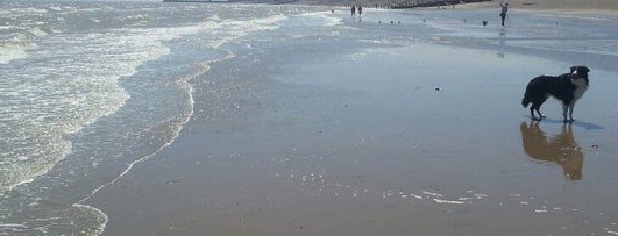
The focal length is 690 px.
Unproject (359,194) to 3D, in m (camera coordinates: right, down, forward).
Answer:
(0.46, 0.71, 6.38)

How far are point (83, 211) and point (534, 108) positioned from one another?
712cm

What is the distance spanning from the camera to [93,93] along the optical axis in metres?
12.8

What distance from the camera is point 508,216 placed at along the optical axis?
570 centimetres

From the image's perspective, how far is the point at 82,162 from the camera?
7.77 m

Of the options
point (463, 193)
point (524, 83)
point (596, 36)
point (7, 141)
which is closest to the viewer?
point (463, 193)

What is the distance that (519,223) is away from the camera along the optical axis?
5.54 meters

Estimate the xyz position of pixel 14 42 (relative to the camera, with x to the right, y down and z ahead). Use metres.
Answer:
(-11.37, -2.92, 26.68)

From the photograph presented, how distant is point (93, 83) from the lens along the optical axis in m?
14.5

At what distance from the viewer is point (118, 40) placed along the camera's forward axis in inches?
1181

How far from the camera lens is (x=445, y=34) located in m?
32.3

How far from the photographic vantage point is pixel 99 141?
882 cm

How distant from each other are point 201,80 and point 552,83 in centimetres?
758

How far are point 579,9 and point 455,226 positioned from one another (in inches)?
2749

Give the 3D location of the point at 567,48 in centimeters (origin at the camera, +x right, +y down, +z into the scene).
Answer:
(892, -241, 2355)

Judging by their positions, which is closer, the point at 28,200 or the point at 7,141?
the point at 28,200

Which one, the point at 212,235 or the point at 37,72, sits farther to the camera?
the point at 37,72

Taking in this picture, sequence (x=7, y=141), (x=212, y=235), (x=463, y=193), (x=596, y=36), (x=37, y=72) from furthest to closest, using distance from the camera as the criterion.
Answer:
(x=596, y=36) > (x=37, y=72) > (x=7, y=141) > (x=463, y=193) > (x=212, y=235)

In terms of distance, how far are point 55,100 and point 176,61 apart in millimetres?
7884

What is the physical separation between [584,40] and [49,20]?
40255 millimetres

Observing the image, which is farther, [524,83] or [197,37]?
[197,37]

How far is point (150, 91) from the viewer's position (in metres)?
13.3

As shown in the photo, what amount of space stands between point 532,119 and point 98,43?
21096 millimetres
